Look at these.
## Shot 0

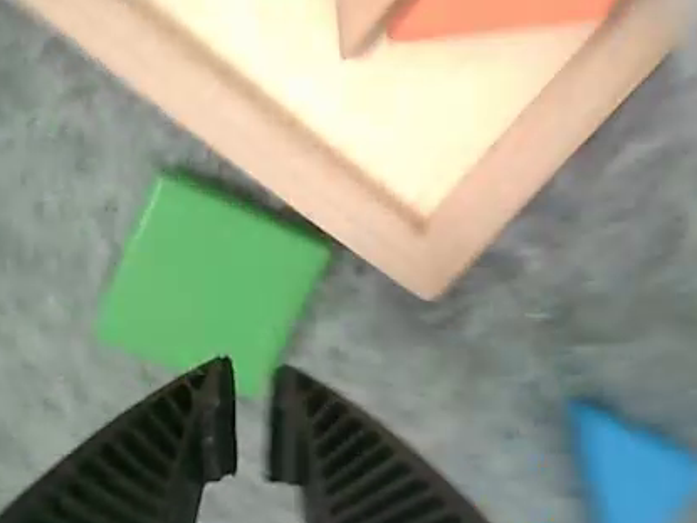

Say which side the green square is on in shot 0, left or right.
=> left
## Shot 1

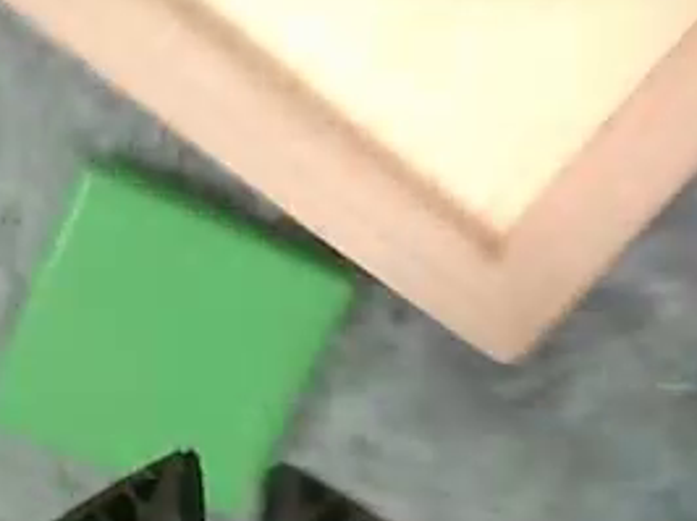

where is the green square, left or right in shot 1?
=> left
